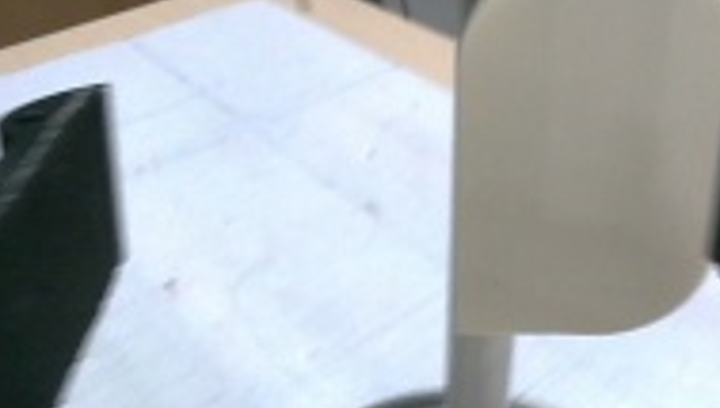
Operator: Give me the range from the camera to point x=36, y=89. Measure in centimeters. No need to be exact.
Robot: I'd say 61 cm.
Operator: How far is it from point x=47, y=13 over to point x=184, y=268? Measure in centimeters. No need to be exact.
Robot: Somewhere around 171 cm.
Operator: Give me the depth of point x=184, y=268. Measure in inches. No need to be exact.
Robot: Close to 17 in.
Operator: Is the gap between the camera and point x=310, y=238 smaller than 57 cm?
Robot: Yes
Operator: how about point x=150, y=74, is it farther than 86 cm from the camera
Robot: No
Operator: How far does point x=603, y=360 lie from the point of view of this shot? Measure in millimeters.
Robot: Point x=603, y=360 sits about 373 mm away.
